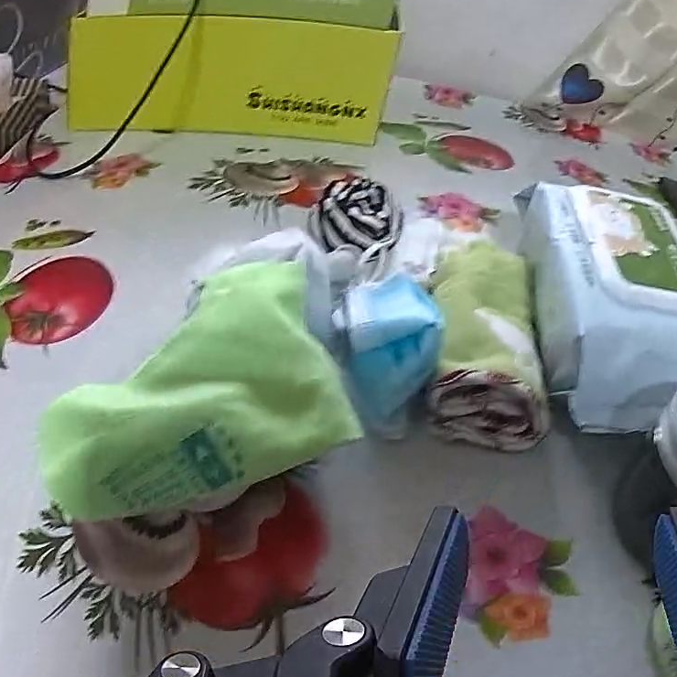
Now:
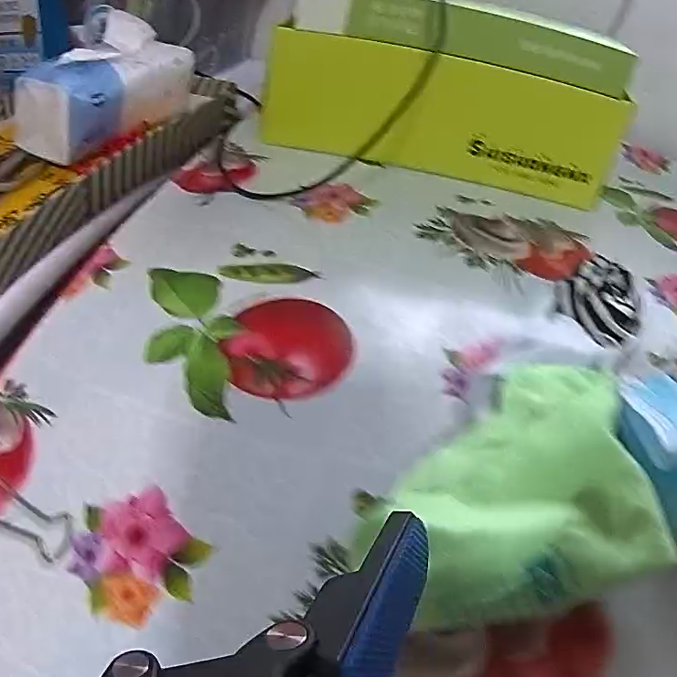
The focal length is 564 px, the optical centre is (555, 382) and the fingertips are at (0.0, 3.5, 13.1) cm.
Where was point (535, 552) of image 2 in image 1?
[190, 428]
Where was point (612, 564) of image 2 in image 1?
[278, 439]
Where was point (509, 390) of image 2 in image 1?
[206, 292]
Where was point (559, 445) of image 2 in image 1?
[225, 326]
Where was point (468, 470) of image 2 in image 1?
[148, 362]
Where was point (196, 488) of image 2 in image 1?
out of view
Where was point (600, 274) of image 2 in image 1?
[349, 191]
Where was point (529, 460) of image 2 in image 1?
[197, 344]
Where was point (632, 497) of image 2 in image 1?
[304, 371]
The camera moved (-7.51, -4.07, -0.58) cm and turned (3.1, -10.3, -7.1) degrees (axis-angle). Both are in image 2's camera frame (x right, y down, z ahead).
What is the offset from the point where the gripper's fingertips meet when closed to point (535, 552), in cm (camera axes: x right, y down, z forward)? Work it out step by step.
Same point in image 1: (190, 428)
Lens distortion: too large to triangulate
Estimated depth ≈ 15.9 cm
Right of the camera ≈ -0.6 cm
Down from the camera ≈ 5.0 cm
Offset = (right, down, depth) - fingertips = (-0.6, 5.0, 15.9) - (0.0, 3.5, 13.1) = (-0.6, 1.5, 2.8) cm
Between the fingers? no
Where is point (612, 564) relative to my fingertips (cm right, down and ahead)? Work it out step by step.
Same point in image 1: (278, 439)
Lens distortion: too large to triangulate
Estimated depth ≈ 17.2 cm
Right of the camera ≈ 1.8 cm
Down from the camera ≈ 5.8 cm
Offset = (right, down, depth) - fingertips = (1.8, 5.8, 17.2) - (0.0, 3.5, 13.1) = (1.8, 2.3, 4.1) cm
Between the fingers? no
